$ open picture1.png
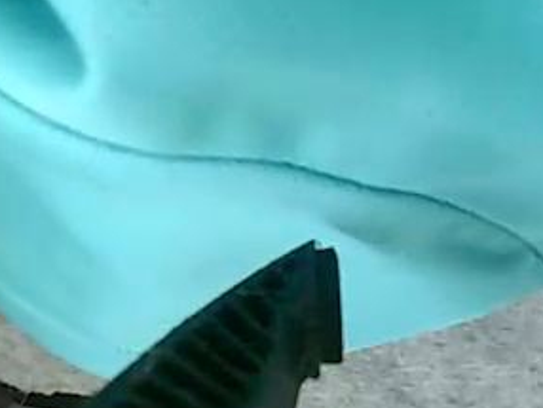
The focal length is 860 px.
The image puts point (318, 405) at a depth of 218 mm.
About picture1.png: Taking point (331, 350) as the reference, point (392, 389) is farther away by 77 mm.
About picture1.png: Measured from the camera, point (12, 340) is 221 mm away.
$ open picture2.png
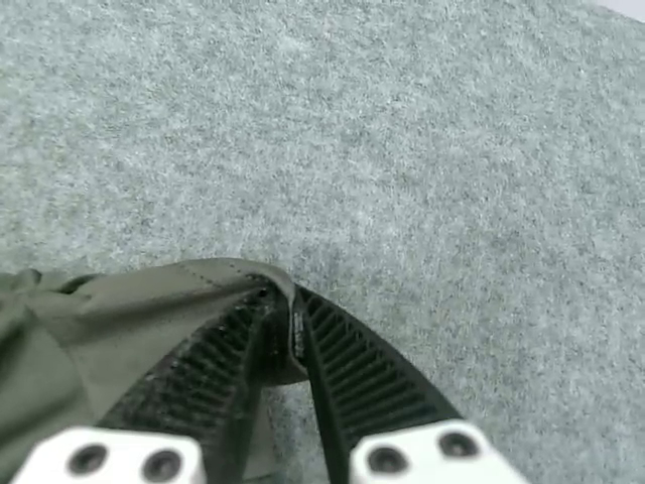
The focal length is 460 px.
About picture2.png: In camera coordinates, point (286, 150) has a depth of 209 mm.
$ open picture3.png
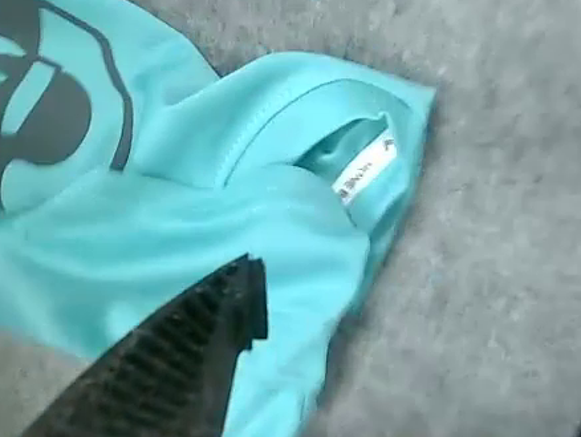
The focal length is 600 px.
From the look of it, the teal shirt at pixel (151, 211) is 241 mm from the camera.
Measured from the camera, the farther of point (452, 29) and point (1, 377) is point (1, 377).
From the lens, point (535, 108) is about 229 mm away.
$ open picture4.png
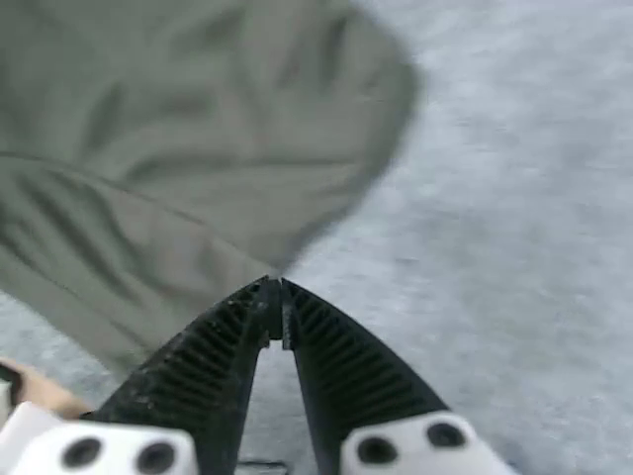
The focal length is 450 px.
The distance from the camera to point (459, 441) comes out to 77 mm.
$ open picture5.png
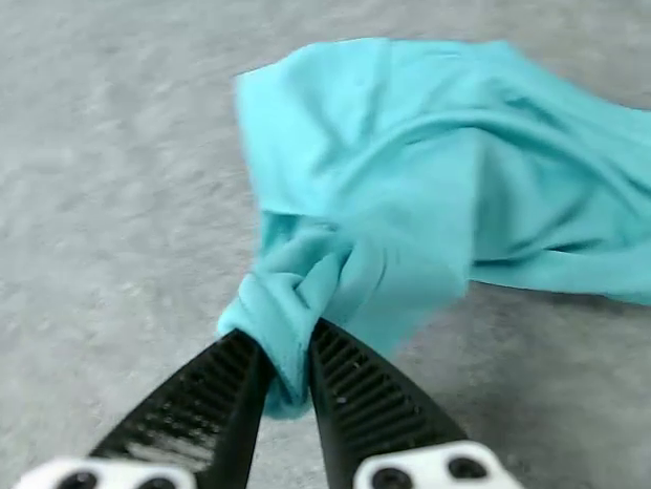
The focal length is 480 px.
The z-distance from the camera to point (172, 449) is 83 mm.
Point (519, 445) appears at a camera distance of 263 mm.
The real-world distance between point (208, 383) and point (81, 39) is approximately 331 mm.
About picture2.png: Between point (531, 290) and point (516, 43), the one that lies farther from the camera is point (516, 43).
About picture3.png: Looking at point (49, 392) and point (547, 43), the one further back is point (49, 392).
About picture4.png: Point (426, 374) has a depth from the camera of 264 mm.
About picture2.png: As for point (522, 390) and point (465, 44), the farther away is point (465, 44).
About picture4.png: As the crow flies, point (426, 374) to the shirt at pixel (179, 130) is 192 mm.
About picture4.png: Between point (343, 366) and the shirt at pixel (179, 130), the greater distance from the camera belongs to the shirt at pixel (179, 130).
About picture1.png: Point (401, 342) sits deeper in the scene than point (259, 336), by 75 mm.
